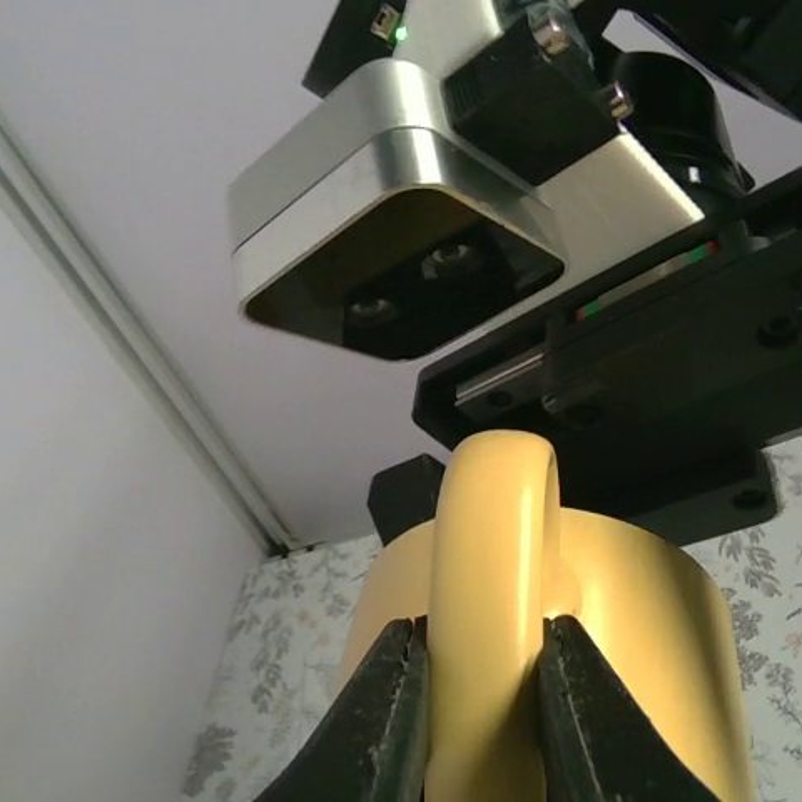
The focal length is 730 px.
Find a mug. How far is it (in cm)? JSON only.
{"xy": [515, 560], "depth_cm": 8.5}
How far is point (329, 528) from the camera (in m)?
0.78
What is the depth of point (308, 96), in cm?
53.7
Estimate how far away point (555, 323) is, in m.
0.15
